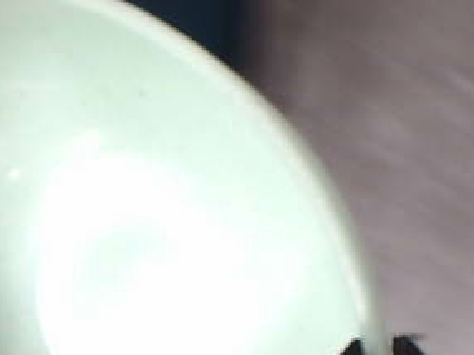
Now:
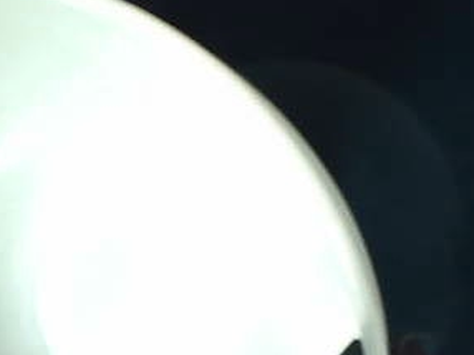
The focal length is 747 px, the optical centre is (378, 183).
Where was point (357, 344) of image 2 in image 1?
on the gripper
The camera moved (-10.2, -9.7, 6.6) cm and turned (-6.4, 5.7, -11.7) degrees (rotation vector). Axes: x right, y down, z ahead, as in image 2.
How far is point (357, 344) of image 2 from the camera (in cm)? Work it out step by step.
Same point in image 1: it moves with the camera, so can't triangulate
Estimated depth ≈ 12.1 cm
